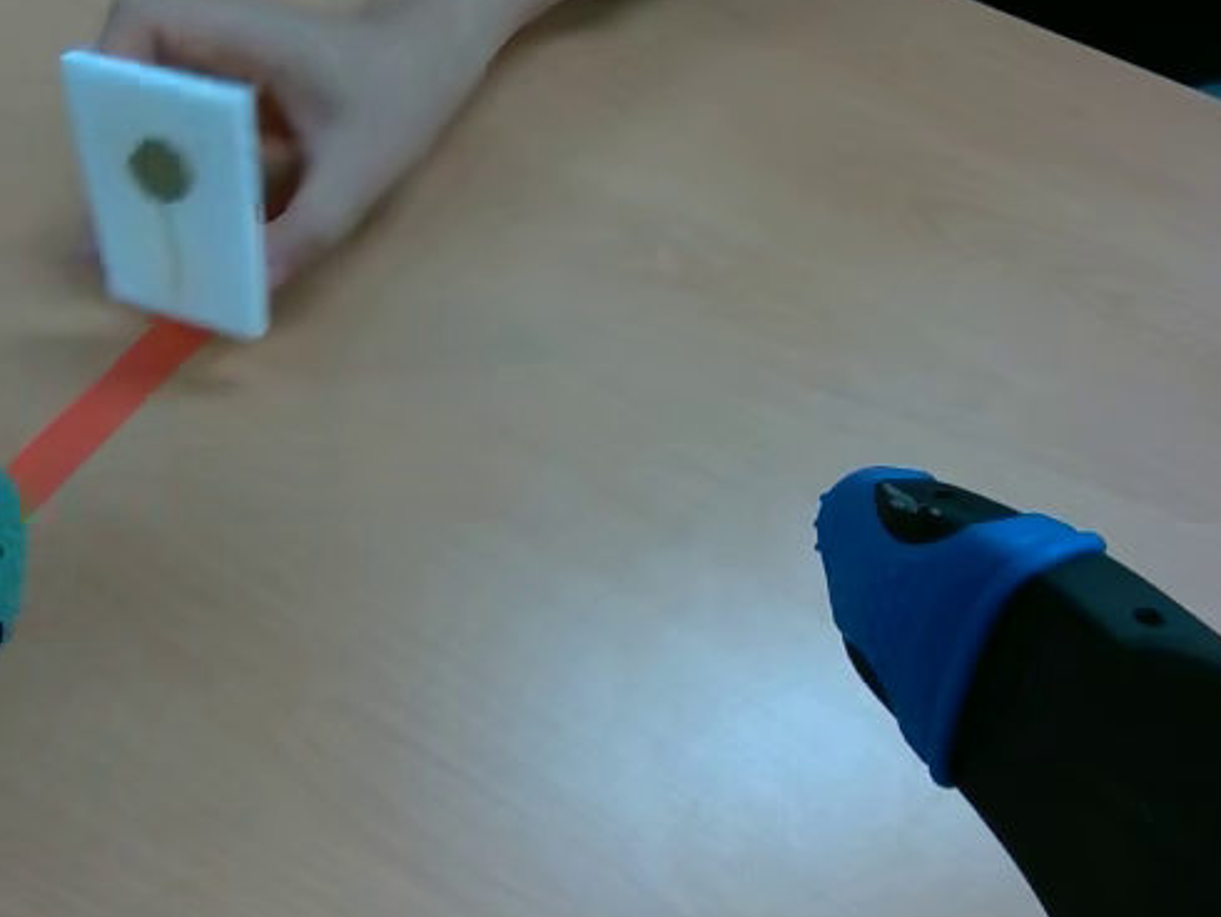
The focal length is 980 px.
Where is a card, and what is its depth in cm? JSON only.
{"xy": [168, 140], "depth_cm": 29.3}
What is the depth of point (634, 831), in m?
0.289
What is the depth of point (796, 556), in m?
0.345
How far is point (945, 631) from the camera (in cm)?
9.0
